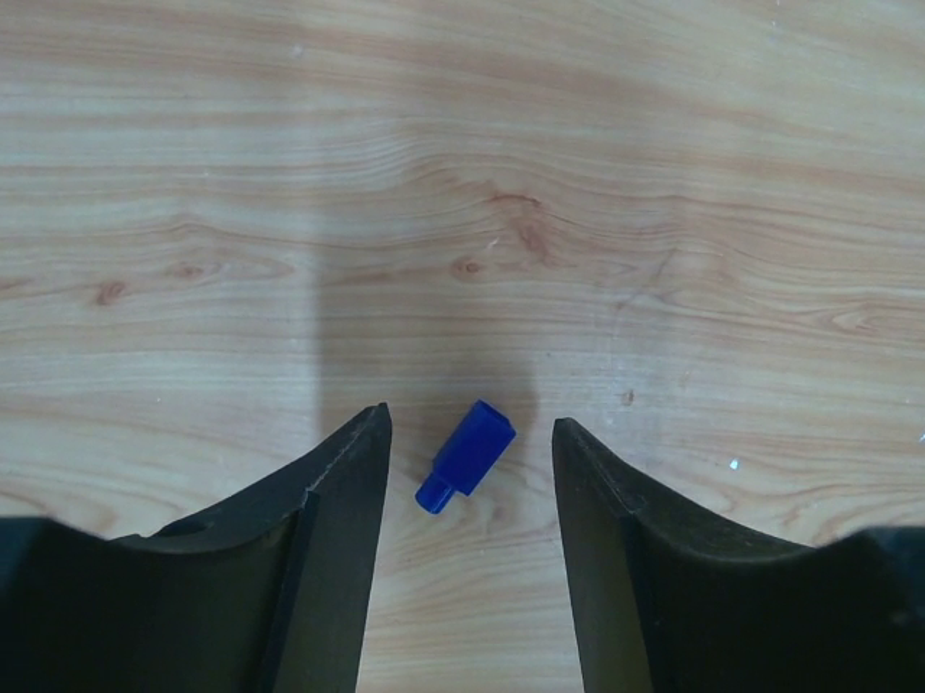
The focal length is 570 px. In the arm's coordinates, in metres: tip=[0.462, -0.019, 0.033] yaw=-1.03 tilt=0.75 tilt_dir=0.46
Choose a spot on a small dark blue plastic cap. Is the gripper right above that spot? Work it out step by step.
Small dark blue plastic cap: at (464, 455)
Going straight down, the gripper lands at: (467, 417)
Gap right in the image ≈ 0.000 m
Gap up in the image ≈ -0.010 m
Image right, in the arm's axes = (cos(yaw), sin(yaw)) = (cos(-1.03), sin(-1.03)) = (0.515, -0.857)
Image up, in the arm's axes = (-sin(yaw), cos(yaw)) = (0.857, 0.515)
Move = gap right × image right + gap up × image up = 0.000 × (0.515, -0.857) + (-0.010) × (0.857, 0.515) = (-0.009, -0.005) m
New position = tip + move = (0.462, -0.019) + (-0.009, -0.005) = (0.453, -0.024) m
Length of the move = √((-0.009)² + (-0.005)²) = 0.010 m
Lined up (within 0.02 m)? 0.010 < 0.02, so yes
